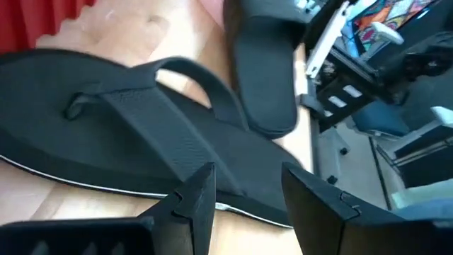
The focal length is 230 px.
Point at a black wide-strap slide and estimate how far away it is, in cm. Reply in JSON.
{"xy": [102, 131], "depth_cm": 16.2}
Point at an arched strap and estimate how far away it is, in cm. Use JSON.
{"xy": [140, 103], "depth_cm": 15.3}
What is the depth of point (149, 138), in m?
0.147
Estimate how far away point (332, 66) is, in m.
0.530
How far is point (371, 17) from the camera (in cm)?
361.3
